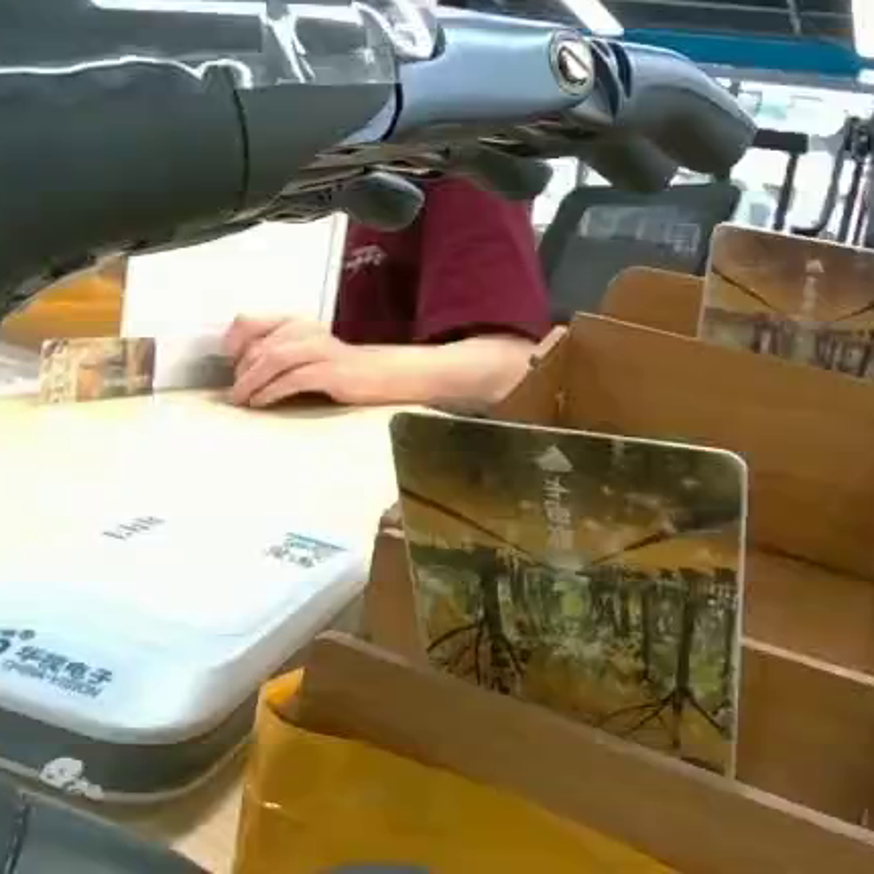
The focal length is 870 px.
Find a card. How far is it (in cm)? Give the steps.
Pixel: (572, 529)
Opposite edges: (413, 573), (738, 613)
Size in the image = sqrt((738 - 413)^2 + (613 - 573)^2) = 327 px
Physical size: about 5.0 cm
Distance from the camera = focal length * physical size / size in the image = 870 * 5.0 / 327 = 13.3 cm
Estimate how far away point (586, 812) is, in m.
0.12
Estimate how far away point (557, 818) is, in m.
0.12
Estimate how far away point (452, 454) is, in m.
0.13
